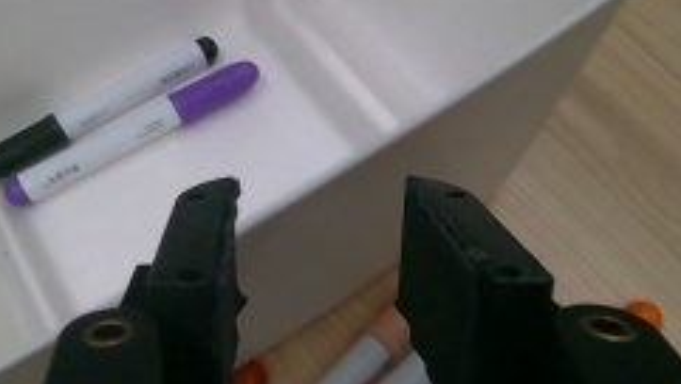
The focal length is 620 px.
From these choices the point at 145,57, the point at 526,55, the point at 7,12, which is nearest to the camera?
the point at 526,55

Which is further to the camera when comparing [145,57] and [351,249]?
[145,57]

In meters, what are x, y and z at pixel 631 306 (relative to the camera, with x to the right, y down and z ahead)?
(0.117, 0.046, 0.265)

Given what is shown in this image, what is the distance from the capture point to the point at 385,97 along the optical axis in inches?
12.10

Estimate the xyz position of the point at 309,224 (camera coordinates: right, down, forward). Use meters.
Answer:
(-0.008, 0.008, 0.147)

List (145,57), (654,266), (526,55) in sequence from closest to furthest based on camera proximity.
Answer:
(526,55) → (654,266) → (145,57)

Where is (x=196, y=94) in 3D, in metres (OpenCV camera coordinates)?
(-0.070, -0.047, 0.292)

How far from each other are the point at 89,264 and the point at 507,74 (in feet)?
0.66

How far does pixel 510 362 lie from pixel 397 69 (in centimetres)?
24.5

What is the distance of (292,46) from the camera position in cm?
32.4

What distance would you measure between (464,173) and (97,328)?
6.28 inches

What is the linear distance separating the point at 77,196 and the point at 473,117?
0.20 m

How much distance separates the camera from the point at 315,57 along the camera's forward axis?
321 millimetres

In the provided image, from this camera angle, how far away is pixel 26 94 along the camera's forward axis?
28.0 cm

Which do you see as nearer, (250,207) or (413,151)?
(413,151)

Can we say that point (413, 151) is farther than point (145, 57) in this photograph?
No

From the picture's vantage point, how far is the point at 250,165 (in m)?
0.29

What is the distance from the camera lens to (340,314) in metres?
0.27

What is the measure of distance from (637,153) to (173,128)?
223 mm

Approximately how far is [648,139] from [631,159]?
0.01 m

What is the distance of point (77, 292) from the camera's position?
0.854 feet

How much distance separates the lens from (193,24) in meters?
0.32

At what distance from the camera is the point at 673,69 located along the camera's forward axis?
333 mm
